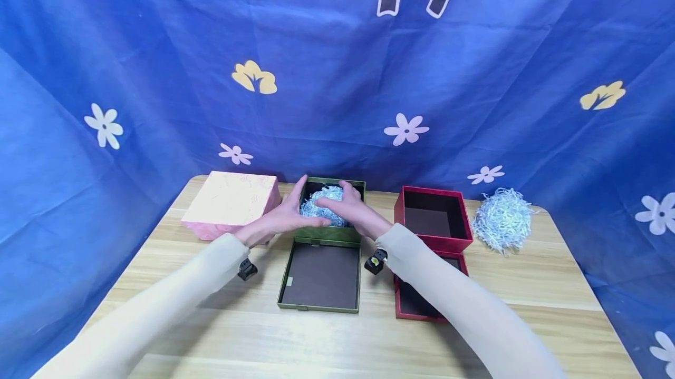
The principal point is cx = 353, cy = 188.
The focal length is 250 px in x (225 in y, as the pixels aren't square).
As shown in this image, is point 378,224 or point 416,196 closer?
point 378,224

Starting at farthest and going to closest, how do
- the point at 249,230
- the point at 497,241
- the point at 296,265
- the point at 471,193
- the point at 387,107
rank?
the point at 471,193 → the point at 497,241 → the point at 296,265 → the point at 387,107 → the point at 249,230

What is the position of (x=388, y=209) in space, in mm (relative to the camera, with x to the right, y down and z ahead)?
(95, 64, 678)

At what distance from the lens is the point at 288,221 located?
17.63 inches

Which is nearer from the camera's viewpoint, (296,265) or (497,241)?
(296,265)

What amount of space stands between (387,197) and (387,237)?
0.314 metres

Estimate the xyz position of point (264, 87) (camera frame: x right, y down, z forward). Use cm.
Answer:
(-15.0, -19.1, 42.1)

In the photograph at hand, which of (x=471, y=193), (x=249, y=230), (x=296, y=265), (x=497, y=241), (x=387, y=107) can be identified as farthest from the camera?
(x=471, y=193)

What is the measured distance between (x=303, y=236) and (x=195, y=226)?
0.692ft

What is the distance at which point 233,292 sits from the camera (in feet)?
1.616

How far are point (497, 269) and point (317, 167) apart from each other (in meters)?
0.510

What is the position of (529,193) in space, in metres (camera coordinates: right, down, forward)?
(0.480, 0.014, 0.676)

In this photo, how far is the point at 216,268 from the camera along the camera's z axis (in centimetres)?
38.3

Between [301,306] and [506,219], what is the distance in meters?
0.497

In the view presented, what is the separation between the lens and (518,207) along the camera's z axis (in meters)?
0.583

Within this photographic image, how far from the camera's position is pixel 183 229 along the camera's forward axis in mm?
585

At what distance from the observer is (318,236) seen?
0.540 meters

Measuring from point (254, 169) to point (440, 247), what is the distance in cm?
49.3

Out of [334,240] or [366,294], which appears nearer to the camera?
[366,294]

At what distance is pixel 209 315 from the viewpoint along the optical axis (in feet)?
1.514

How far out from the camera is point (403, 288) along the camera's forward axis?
48.0cm

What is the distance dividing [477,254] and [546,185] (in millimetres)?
273

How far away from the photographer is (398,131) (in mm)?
499
